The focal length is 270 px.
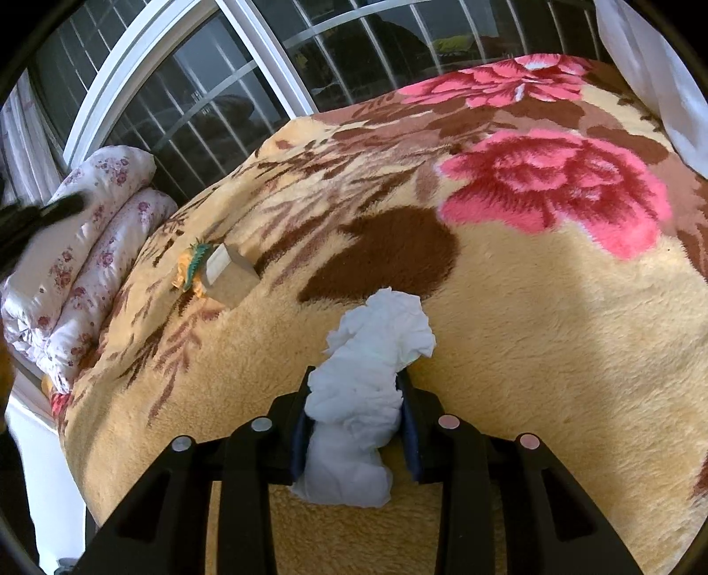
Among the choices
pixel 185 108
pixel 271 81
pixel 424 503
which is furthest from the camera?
pixel 185 108

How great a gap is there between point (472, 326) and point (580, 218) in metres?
0.104

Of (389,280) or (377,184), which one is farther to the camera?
(377,184)

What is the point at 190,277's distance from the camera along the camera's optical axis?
18.5 centimetres

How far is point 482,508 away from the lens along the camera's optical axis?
0.144ft

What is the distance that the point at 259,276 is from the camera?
21.1 cm

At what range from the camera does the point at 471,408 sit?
0.093m

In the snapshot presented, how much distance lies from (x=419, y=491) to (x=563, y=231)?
0.152 metres

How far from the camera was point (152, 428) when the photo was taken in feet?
0.444

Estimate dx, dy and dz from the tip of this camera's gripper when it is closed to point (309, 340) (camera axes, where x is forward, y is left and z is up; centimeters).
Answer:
(2.3, 2.8, 1.7)

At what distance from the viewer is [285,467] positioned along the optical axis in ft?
0.207

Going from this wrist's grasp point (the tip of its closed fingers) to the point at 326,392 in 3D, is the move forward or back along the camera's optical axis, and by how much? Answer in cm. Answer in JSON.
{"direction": "back", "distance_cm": 4.2}

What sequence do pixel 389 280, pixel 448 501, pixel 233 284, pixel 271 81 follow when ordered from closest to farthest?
pixel 448 501 < pixel 389 280 < pixel 233 284 < pixel 271 81

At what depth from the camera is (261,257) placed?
22.3cm

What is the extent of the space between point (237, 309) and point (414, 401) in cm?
16.3

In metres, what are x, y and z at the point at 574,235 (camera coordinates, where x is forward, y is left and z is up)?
(0.115, -0.125, 0.041)

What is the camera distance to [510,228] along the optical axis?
5.37 inches

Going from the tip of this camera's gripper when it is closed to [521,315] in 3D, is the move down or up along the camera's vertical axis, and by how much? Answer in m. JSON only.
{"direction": "up", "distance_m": 0.033}

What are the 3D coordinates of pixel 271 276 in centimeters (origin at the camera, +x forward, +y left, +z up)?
(20.4, 6.6, 2.3)

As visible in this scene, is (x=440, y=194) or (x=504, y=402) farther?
(x=440, y=194)

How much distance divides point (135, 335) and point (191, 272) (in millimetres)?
181

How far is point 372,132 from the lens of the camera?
12.20 inches

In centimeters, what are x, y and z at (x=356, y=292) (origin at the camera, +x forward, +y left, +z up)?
(16.0, 0.0, 0.8)

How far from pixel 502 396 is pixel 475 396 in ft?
0.036

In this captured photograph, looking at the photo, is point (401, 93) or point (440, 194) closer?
point (440, 194)

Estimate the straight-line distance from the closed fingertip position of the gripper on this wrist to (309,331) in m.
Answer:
0.045

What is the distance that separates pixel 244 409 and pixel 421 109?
0.409 metres
